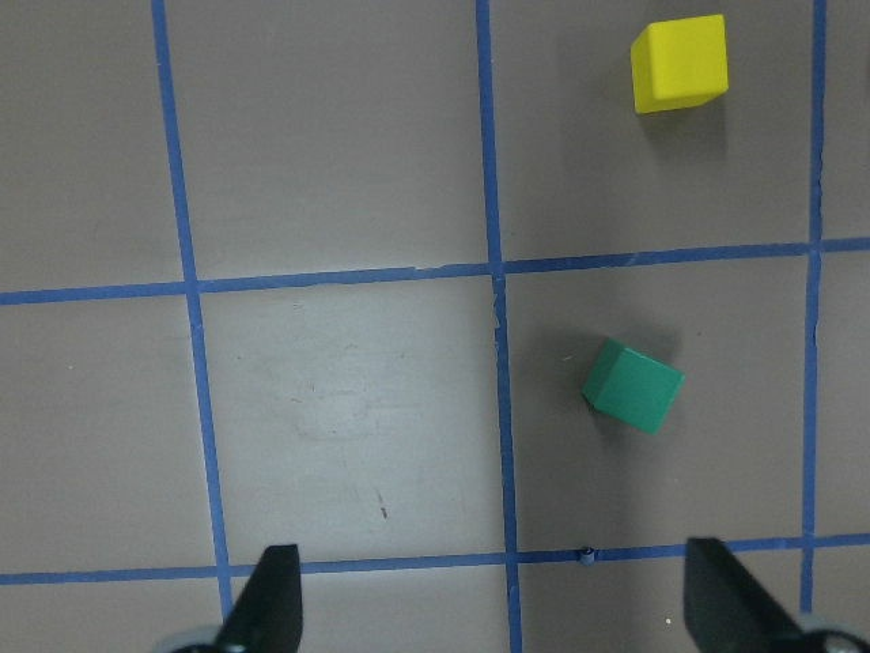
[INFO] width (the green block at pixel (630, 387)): 6.1 cm
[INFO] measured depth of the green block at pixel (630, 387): 44.6 cm
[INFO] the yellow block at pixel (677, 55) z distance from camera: 41.6 cm
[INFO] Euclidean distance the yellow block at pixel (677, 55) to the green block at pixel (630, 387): 22.5 cm
